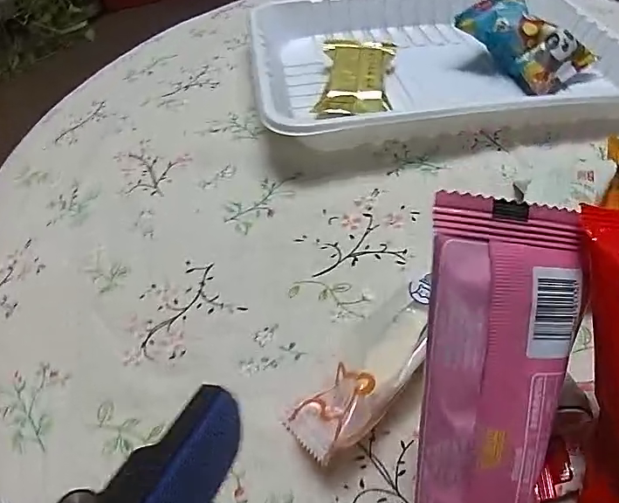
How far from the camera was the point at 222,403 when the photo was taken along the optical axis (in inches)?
4.50

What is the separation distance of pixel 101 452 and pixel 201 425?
116 millimetres

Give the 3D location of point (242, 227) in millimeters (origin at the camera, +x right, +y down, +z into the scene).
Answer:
(-34, -12, 273)

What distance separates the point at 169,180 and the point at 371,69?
0.145 meters

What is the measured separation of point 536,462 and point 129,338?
17.5cm

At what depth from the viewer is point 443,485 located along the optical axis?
0.135m

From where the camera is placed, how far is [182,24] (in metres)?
0.479

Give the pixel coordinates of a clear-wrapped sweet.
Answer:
(367, 385)

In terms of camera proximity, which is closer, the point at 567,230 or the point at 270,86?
the point at 567,230

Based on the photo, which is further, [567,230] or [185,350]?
[185,350]

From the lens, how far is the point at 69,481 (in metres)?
0.185

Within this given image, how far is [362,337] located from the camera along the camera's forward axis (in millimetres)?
203

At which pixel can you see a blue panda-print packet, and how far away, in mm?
(526, 37), 326 mm

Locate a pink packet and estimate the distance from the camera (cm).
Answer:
(494, 376), 12.6 cm

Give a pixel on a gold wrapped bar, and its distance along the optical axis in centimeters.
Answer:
(356, 79), 33.0 centimeters

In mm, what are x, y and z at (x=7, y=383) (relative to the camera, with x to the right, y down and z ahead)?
(-144, 59, 219)

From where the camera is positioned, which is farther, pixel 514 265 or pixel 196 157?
pixel 196 157

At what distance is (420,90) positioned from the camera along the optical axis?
0.347 m

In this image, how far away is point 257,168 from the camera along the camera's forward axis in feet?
1.004

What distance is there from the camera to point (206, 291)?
246 mm

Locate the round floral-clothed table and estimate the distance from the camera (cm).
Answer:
(123,228), 28.2 cm

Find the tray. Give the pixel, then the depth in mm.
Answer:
(616, 97), 282 mm

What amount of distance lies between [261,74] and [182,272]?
138mm
